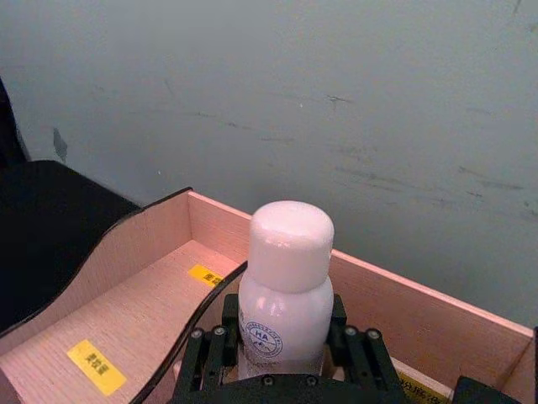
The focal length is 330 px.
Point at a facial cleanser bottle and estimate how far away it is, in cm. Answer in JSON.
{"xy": [287, 287], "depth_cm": 12.3}
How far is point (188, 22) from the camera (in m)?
0.342
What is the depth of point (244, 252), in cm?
29.2
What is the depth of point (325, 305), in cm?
13.3
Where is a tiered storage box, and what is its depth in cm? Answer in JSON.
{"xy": [108, 257], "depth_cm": 26.1}
